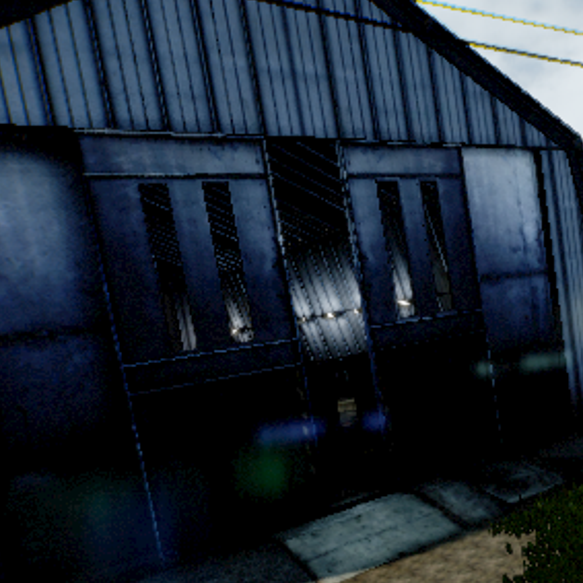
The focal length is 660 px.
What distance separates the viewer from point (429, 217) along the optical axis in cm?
3354

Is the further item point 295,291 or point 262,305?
point 295,291

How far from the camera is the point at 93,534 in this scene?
54.6 ft

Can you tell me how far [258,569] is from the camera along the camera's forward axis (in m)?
15.7

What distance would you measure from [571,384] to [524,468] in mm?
5537

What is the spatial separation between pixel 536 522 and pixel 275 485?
7132 millimetres

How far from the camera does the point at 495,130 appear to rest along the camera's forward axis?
23.0m

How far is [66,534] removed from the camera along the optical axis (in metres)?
16.4

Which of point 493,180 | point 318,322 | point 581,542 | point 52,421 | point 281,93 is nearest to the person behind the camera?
point 581,542

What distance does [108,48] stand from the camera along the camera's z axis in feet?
58.7

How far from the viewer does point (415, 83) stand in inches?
856

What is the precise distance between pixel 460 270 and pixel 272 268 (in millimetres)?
6593

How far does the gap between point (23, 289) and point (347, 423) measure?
21.2 m

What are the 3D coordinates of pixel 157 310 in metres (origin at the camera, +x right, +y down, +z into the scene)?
(-3.08, 0.57, 17.34)

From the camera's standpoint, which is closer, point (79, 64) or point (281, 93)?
point (79, 64)

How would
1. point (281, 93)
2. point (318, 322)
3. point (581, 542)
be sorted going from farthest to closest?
point (318, 322)
point (281, 93)
point (581, 542)

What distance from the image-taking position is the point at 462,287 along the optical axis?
21.5m

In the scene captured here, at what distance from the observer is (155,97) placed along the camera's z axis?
18.2 meters

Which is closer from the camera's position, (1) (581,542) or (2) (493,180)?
(1) (581,542)

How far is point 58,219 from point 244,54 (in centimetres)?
653

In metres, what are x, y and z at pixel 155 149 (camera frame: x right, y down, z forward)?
(-3.05, -3.30, 17.88)

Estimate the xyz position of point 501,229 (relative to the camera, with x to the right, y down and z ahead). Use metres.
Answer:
(7.42, -2.17, 22.67)

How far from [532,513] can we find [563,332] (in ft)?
30.9
